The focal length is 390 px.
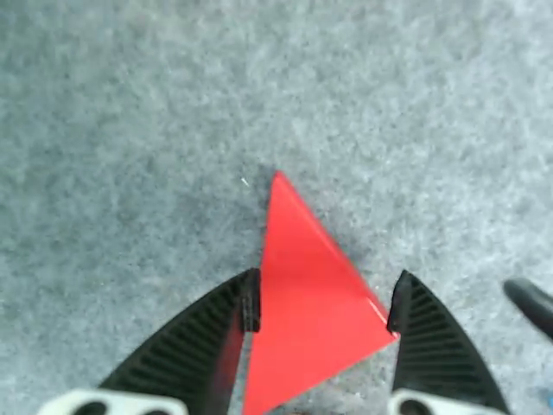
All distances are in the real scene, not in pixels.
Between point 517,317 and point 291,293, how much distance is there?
0.079 metres

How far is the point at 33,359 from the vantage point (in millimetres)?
159

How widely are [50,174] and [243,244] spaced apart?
7.1 centimetres

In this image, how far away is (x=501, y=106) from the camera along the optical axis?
0.116 m

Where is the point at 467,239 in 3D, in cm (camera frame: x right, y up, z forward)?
(5.9, -1.0, 12.8)

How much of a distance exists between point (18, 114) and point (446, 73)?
13.8 cm

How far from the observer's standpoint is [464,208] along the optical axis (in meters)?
0.125

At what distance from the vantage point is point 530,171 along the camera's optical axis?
12.0 centimetres

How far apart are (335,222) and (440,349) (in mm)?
54

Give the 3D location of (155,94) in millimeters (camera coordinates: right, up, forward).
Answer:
(-42, 36, 125)

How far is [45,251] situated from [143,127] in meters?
0.062

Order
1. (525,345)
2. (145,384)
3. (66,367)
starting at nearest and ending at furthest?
(145,384), (525,345), (66,367)

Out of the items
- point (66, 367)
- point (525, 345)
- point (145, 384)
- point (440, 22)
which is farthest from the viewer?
point (66, 367)

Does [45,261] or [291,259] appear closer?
[291,259]

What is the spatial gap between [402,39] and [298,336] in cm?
9.9

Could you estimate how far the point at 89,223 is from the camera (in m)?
0.139

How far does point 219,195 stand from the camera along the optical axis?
0.132 m

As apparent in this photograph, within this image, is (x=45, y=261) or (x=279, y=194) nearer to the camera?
(x=279, y=194)

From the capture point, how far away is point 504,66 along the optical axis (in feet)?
0.370

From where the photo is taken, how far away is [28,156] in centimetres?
13.5

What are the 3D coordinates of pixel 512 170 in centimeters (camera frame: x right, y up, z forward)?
(7.0, 1.1, 12.1)

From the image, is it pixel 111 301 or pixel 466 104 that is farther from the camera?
pixel 111 301

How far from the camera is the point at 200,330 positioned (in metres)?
0.094
